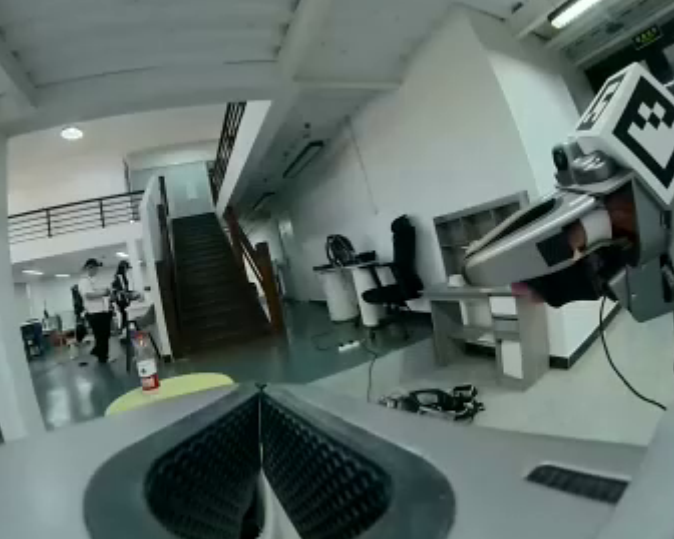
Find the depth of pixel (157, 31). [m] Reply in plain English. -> In this image, the depth of pixel (157, 31) is roughly 1.331 meters.
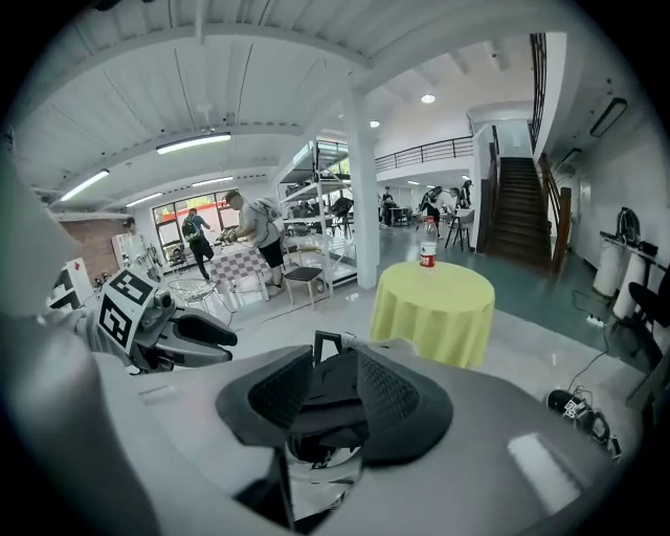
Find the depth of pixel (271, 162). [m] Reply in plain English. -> In this image, the depth of pixel (271, 162) is roughly 3.783 meters.
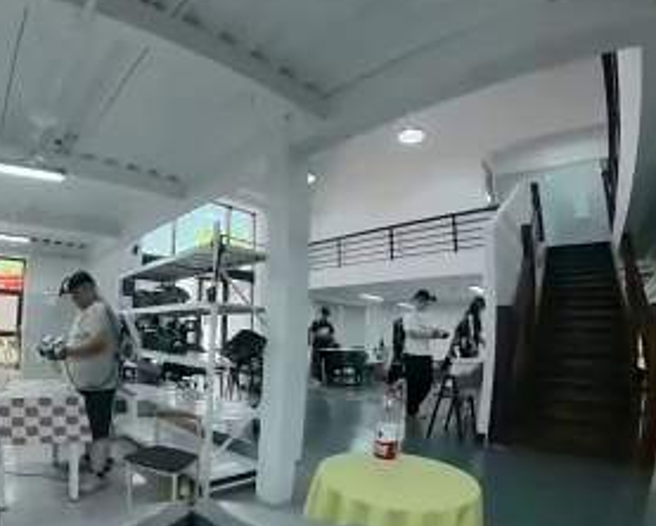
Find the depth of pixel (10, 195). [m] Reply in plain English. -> In this image, the depth of pixel (10, 195) is roughly 3.148 meters.
